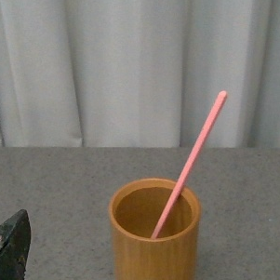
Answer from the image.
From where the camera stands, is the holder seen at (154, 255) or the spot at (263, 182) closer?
the holder seen at (154, 255)
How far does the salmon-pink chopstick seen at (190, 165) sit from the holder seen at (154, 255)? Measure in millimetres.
86 millimetres
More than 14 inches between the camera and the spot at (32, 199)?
yes
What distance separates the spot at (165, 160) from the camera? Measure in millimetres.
604 millimetres
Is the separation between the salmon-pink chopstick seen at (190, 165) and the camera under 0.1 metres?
no
